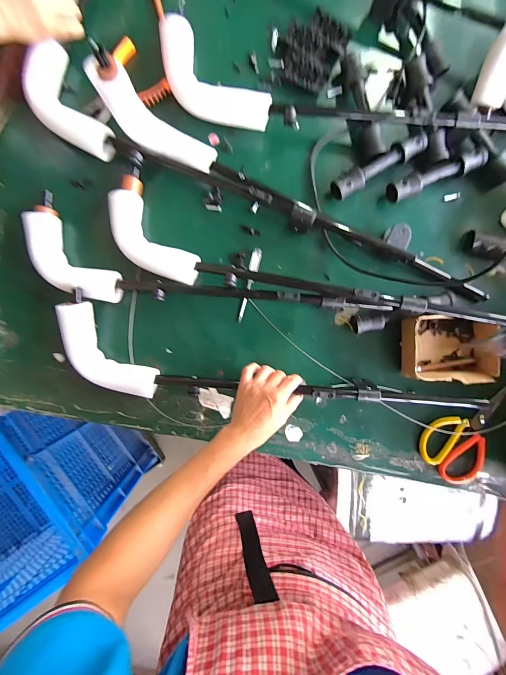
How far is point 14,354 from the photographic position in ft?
1.736

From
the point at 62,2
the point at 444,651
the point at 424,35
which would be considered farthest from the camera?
the point at 444,651

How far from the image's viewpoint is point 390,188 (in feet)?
1.743

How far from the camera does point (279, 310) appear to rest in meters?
0.553

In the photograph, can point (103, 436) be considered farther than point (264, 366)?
Yes

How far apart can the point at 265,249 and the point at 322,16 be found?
389 mm

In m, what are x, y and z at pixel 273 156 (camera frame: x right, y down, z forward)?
(0.035, -0.306, 0.539)

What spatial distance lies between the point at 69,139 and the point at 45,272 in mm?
213

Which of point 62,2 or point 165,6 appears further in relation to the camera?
point 165,6

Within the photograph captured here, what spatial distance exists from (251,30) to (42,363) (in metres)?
0.656

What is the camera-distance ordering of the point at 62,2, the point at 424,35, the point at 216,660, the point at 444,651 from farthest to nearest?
1. the point at 444,651
2. the point at 424,35
3. the point at 62,2
4. the point at 216,660

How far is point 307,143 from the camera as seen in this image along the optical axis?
540 millimetres

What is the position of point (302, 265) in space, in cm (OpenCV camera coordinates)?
(8.6, -12.3, 55.1)

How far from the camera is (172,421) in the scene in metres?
0.539

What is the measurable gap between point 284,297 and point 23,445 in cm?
65.1

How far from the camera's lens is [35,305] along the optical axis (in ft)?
1.751

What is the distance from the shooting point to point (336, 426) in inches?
21.79

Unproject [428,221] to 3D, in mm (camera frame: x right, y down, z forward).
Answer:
(313, -207, 569)

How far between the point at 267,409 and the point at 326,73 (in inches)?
21.87

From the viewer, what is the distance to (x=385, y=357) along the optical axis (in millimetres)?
559

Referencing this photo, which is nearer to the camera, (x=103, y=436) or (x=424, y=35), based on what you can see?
(x=424, y=35)

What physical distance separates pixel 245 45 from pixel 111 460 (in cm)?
102.0

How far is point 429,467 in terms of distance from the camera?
553mm
